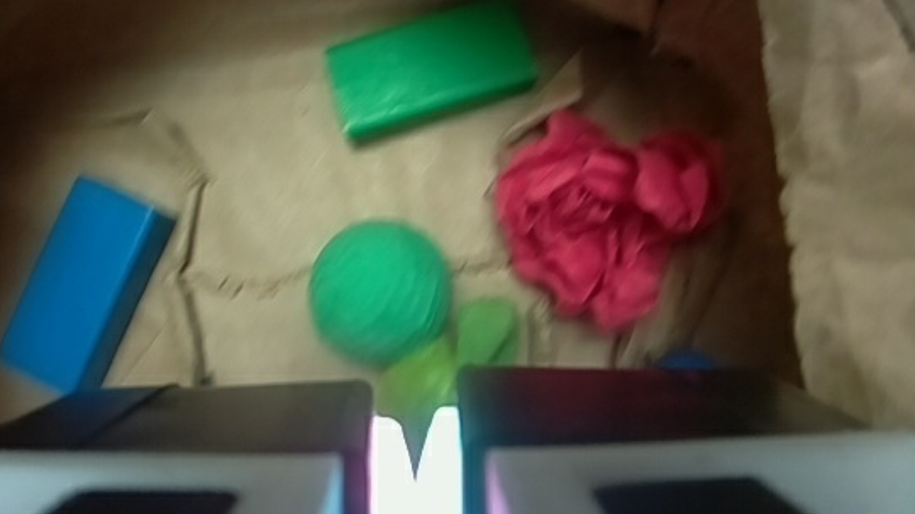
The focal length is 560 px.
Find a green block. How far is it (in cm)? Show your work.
Pixel: (461, 58)
Endpoints: (336, 97), (525, 37)
Size in the image = √((525 - 336)² + (97 - 37)²) = 198 px
Physical size ≈ 6.1 cm
Distance = focal length · physical size / size in the image = 560 · 6.1 / 198 = 17.3 cm
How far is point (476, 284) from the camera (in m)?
0.176
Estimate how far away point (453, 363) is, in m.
0.150
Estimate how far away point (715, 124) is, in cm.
16.2
